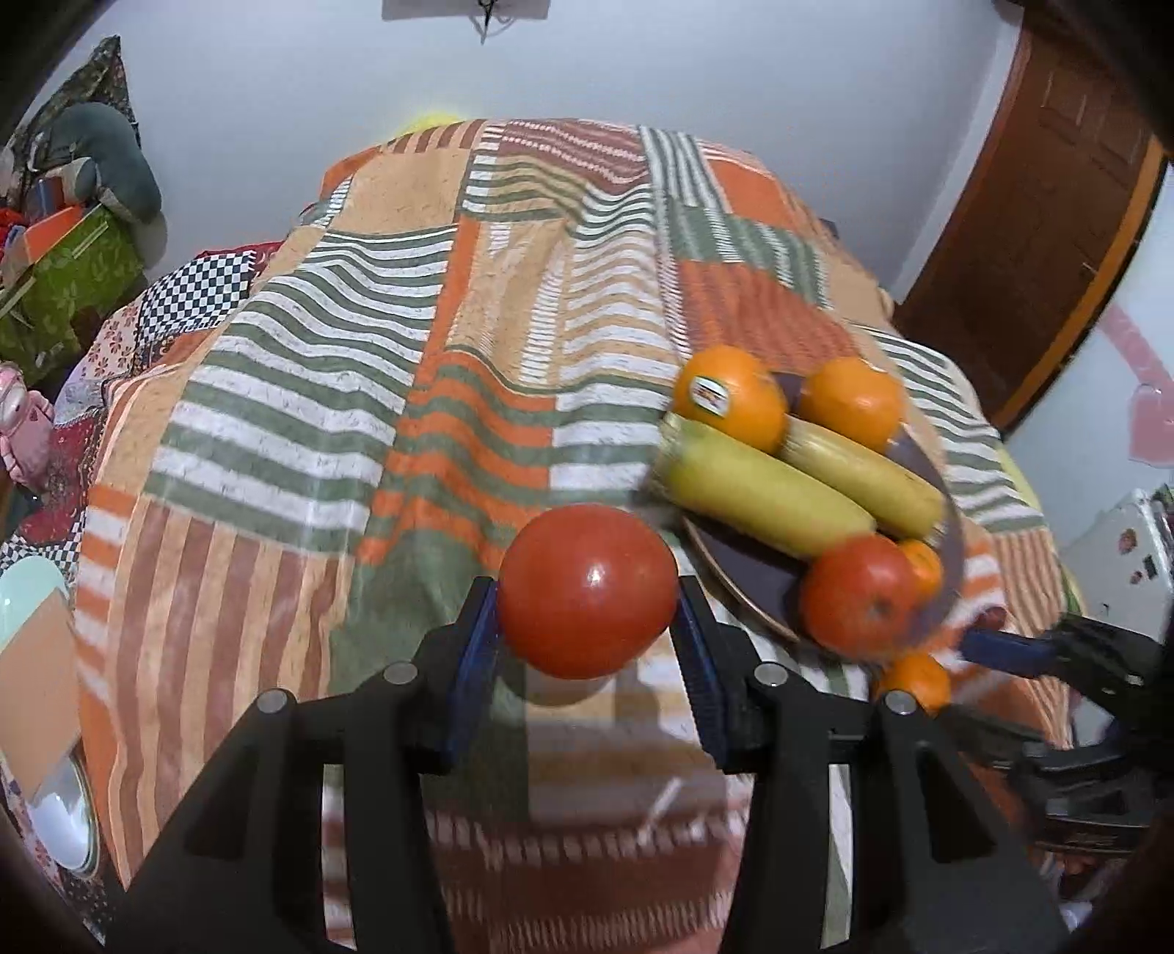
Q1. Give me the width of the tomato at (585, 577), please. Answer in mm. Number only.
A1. 42

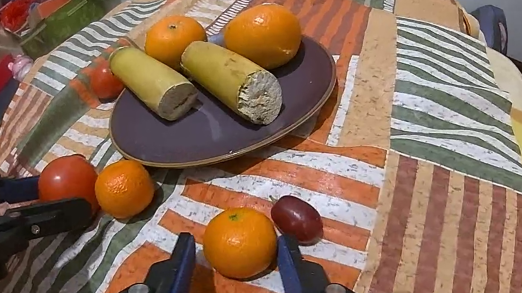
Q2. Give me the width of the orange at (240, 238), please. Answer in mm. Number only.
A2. 32

